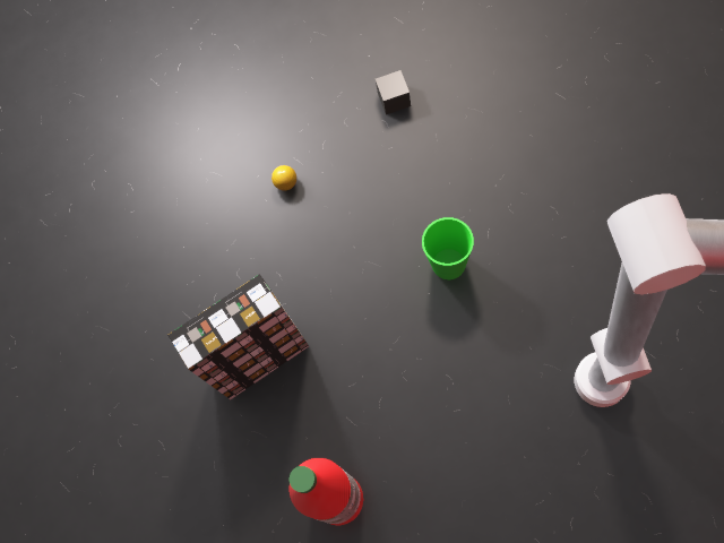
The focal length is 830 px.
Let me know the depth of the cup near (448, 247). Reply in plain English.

The camera is separated from the cup near (448, 247) by 1.35 meters.

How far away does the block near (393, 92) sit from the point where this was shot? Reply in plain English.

In camera coordinates, the block near (393, 92) has a depth of 1.42 meters.

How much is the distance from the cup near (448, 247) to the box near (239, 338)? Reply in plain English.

A straight line from the cup near (448, 247) to the box near (239, 338) would be 0.40 meters long.

